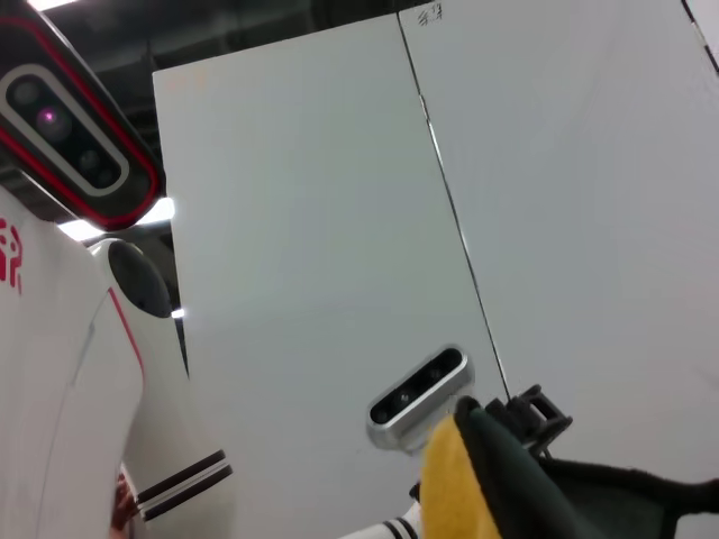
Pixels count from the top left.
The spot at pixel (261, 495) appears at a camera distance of 81 cm.
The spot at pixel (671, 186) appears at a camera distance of 89 cm.
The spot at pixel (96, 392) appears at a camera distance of 36 cm.
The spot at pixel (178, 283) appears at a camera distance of 96 cm.
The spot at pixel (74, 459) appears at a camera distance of 33 cm.
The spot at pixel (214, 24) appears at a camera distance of 266 cm.
